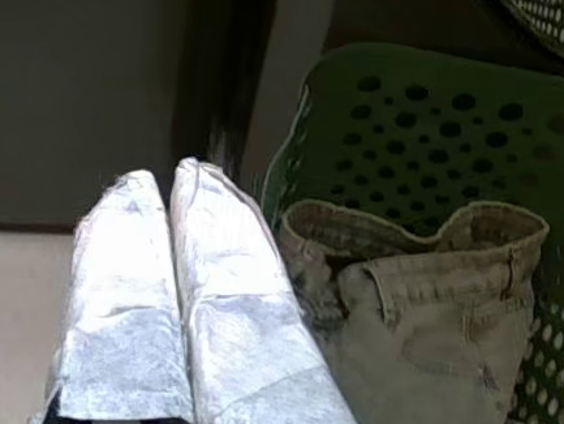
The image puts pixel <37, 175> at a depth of 34.4 inches.
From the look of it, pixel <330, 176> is 33.1 inches from the camera.
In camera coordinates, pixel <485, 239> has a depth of 33.4 inches.
